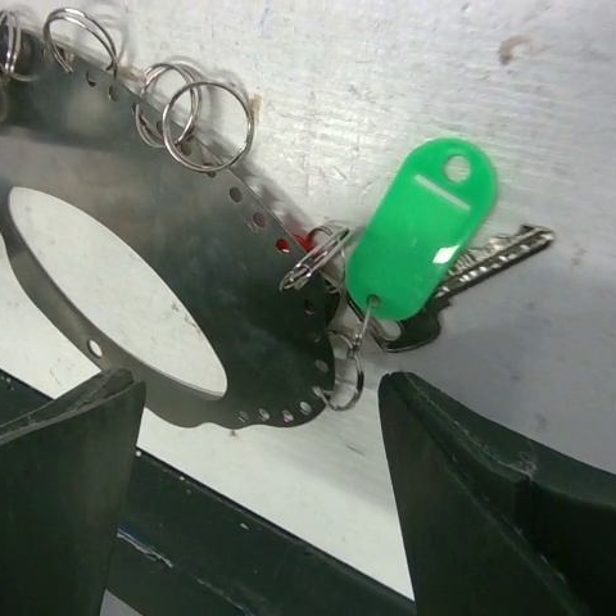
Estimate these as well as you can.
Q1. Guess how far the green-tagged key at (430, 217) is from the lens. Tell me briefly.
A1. From where the picture was taken, the green-tagged key at (430, 217) is about 12.9 centimetres away.

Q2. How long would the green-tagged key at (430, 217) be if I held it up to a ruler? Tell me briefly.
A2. The real-world length of the green-tagged key at (430, 217) comes to approximately 4.8 centimetres.

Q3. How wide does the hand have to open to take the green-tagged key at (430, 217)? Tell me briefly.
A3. To fit around the green-tagged key at (430, 217), the fingers should spread 2.2 centimetres.

